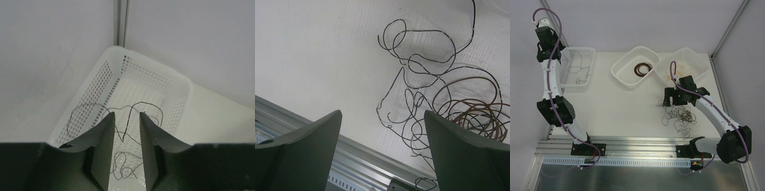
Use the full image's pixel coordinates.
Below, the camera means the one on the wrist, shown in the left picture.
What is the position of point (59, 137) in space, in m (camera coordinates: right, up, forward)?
(-0.159, -0.091, 0.357)

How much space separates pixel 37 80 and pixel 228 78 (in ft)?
1.59

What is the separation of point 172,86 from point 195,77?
11.2 cm

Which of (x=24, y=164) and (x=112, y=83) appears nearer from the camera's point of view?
(x=24, y=164)

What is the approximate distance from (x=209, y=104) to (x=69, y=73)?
0.45m

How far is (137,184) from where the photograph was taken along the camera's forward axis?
0.43 m

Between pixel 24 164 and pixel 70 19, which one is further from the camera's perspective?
pixel 70 19

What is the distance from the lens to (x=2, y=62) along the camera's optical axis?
16.8 centimetres

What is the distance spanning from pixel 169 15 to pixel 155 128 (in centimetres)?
34.3

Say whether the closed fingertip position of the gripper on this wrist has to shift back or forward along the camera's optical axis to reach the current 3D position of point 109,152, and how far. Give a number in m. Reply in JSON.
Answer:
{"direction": "back", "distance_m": 0.045}

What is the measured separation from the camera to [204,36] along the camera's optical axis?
1.209 feet

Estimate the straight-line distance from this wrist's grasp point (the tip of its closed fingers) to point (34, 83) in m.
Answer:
0.16

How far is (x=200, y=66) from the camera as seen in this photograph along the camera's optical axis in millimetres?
462

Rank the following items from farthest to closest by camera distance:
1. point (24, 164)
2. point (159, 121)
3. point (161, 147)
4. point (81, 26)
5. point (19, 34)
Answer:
1. point (159, 121)
2. point (81, 26)
3. point (19, 34)
4. point (161, 147)
5. point (24, 164)

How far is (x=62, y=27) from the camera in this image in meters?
0.23

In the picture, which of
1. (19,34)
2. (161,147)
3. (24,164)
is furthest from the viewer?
(19,34)

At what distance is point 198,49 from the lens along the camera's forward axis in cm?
40.9

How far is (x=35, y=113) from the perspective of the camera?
264mm

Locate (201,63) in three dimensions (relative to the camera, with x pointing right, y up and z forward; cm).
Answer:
(21.2, 9.9, 45.0)

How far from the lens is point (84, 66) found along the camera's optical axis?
362 mm

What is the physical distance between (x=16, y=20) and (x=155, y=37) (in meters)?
0.35

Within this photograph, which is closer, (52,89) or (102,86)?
(52,89)

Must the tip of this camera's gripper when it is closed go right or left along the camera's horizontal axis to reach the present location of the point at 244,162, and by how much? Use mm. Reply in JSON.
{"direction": "right", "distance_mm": 25}

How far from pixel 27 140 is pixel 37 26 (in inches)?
7.67

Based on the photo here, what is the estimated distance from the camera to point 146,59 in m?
0.45

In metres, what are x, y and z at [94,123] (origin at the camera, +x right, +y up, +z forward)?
(-0.103, -0.076, 0.471)

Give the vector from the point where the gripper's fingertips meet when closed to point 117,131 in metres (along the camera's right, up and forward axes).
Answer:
(-0.033, -0.082, 0.318)
